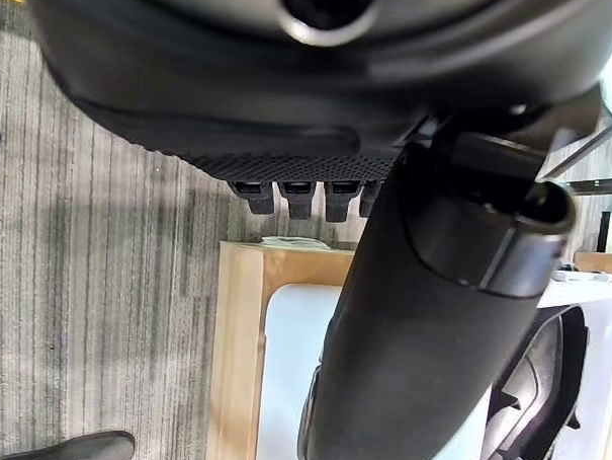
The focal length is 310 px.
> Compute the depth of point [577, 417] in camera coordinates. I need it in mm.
423mm
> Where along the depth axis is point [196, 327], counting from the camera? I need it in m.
0.571m
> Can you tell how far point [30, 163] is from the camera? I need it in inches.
18.3in
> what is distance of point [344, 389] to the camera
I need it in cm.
6.6cm
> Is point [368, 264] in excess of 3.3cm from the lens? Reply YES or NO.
YES
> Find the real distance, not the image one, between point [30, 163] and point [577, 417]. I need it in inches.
34.4in
